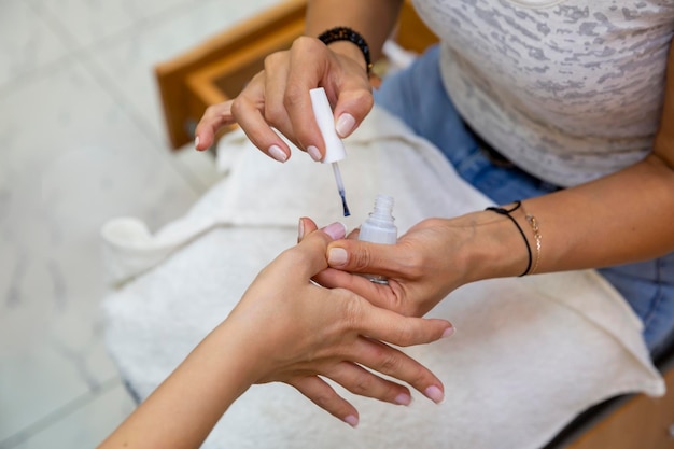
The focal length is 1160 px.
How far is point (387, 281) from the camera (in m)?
0.71
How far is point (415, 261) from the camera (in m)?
0.69
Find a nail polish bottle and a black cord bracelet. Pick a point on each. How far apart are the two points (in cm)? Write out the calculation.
Nail polish bottle: pixel (379, 229), depth ~ 70.2 cm
Black cord bracelet: pixel (518, 228), depth ~ 75.5 cm
Offset in the image plane ~ 9.2 cm
Depth offset = 75.5 - 70.2 = 5.3 cm
Total distance = sqrt(offset in the image plane**2 + depth offset**2) = sqrt(9.2**2 + 5.3**2) = 10.6 cm
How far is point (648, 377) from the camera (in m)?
0.82
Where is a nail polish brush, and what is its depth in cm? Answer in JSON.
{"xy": [330, 139], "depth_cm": 70.4}
